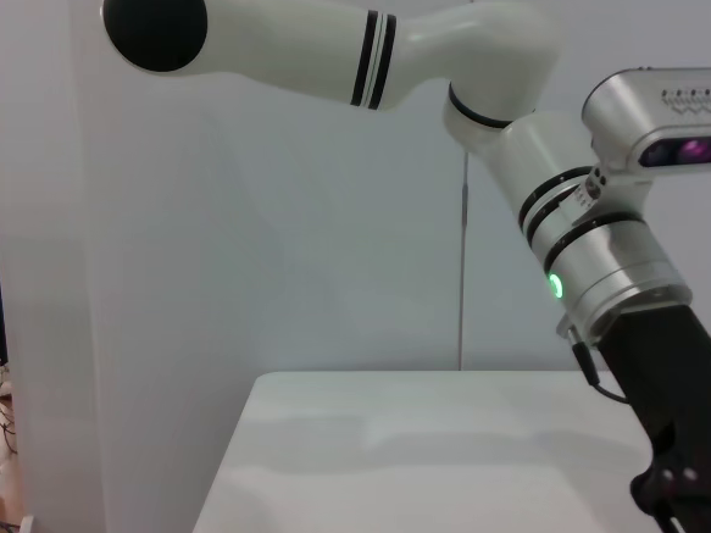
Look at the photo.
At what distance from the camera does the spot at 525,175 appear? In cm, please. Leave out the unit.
45.6
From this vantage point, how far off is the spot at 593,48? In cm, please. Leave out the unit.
71.4
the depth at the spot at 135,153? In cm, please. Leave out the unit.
72.5
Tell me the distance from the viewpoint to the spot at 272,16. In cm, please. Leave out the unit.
42.2
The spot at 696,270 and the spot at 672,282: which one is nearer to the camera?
spot at 672,282
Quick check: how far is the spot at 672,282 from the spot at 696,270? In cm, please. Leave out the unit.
42.8
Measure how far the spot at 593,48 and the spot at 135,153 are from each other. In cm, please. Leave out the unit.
45.3
